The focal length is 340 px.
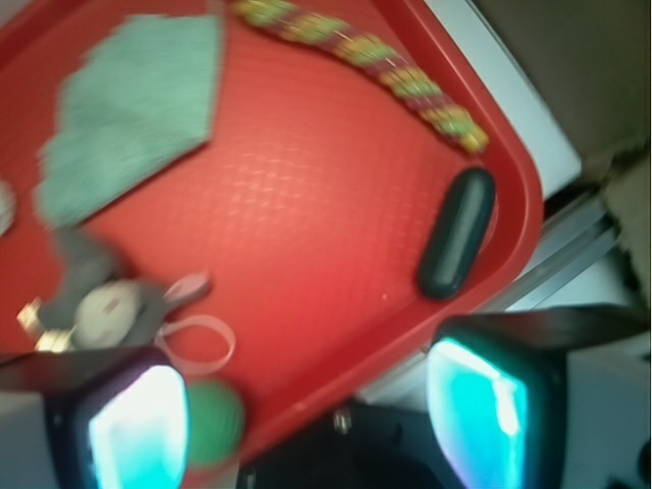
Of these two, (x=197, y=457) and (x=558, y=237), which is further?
(x=558, y=237)

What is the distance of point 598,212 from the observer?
0.629 ft

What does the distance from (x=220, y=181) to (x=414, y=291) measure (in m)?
0.127

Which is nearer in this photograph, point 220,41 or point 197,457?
point 197,457

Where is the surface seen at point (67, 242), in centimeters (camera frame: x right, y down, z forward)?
(-12.0, -0.3, 16.0)

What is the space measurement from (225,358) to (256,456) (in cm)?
5.4

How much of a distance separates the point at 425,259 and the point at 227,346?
12.0cm

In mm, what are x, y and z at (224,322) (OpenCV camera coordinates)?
(-48, 41, 188)

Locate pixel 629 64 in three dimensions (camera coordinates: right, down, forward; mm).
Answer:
(163, -94, 147)

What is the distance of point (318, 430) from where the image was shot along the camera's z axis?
17.2cm

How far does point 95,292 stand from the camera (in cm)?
15.1

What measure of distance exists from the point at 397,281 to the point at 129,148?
6.63 inches

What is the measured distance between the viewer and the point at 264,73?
0.631ft

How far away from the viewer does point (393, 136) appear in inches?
7.61

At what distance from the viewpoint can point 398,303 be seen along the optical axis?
19.0cm

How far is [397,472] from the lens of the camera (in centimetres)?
16.7

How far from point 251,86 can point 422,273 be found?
14.4 cm

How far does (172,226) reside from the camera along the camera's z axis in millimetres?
189

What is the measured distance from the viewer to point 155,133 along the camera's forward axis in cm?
18.5

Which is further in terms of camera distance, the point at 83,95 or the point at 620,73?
the point at 83,95

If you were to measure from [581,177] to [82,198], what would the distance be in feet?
0.992
